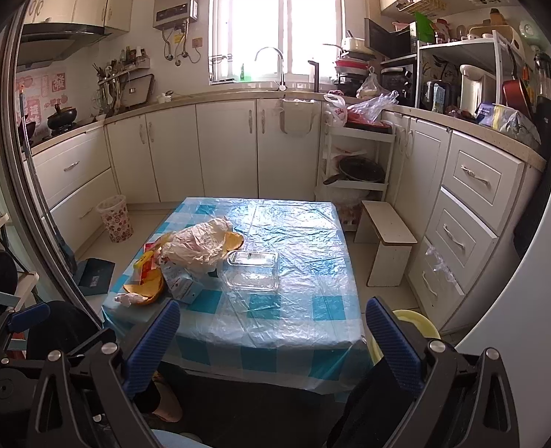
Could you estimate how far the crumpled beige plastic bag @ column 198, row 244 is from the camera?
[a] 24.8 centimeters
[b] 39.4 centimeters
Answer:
b
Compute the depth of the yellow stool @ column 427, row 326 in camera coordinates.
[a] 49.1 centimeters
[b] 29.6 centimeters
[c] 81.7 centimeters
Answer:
a
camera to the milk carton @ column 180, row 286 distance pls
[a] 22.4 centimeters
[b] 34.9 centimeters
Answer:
b
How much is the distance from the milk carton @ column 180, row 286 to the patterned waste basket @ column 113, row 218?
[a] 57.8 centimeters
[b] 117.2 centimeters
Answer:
b
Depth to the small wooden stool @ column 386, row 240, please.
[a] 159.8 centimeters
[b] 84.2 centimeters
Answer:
b
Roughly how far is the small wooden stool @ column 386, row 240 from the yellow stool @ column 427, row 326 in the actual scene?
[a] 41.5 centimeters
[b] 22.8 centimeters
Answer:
a
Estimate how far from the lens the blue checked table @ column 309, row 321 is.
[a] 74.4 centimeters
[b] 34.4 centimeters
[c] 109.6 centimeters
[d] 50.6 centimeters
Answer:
b
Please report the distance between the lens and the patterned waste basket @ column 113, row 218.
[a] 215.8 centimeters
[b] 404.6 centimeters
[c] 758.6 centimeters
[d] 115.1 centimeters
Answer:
d
